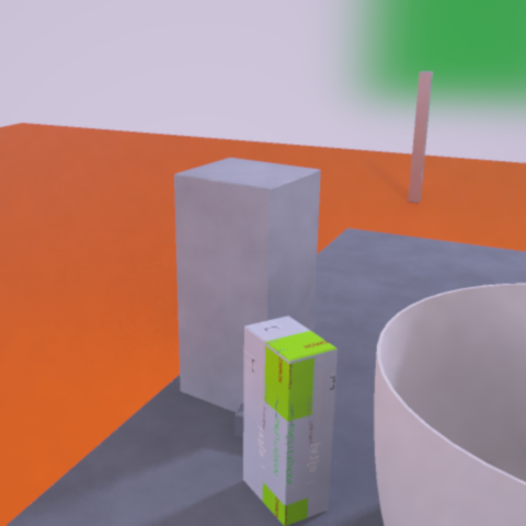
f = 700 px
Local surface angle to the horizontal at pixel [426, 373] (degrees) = 85
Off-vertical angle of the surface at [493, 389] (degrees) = 9
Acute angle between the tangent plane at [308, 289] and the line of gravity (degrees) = 0
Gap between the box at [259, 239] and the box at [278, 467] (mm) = 46
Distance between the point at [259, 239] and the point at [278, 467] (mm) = 133
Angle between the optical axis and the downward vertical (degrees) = 70
